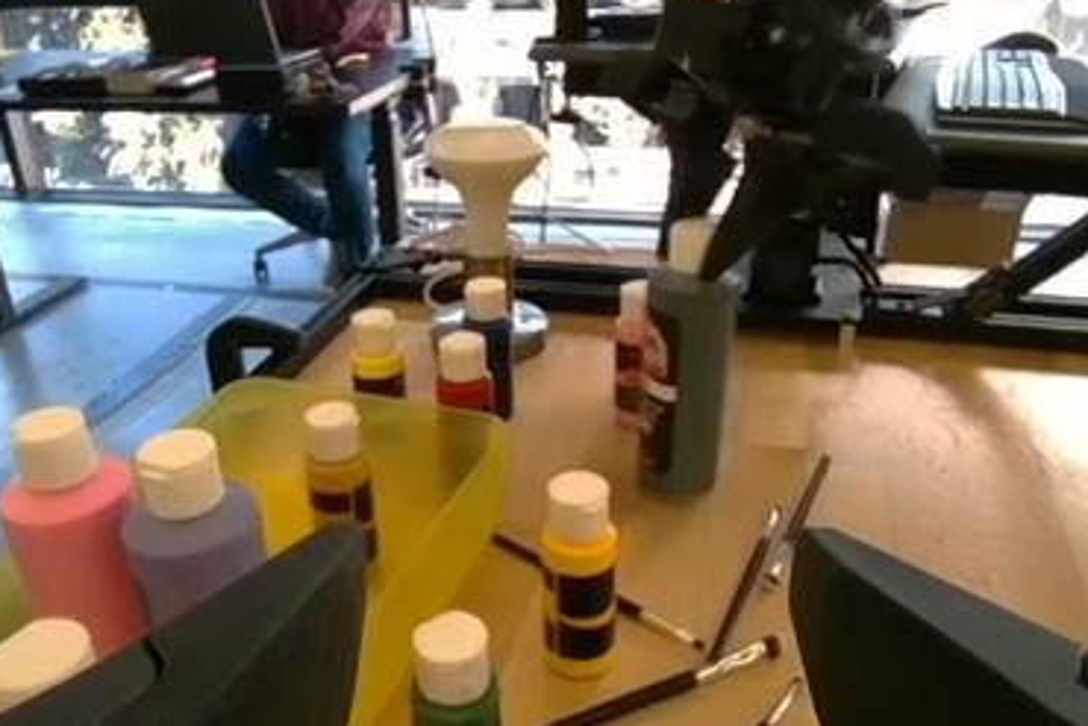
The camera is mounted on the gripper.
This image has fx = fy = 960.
Input: After a horizontal flip of the image, would the small red paint bottle seen at (x=463, y=389) sit on the left side of the grey bottle seen at (x=692, y=304)?
Output: no
Input: Suppose something hits the small red paint bottle seen at (x=463, y=389) on the side next to the grey bottle seen at (x=692, y=304). Does the small red paint bottle seen at (x=463, y=389) move left or right in the image?
Output: left
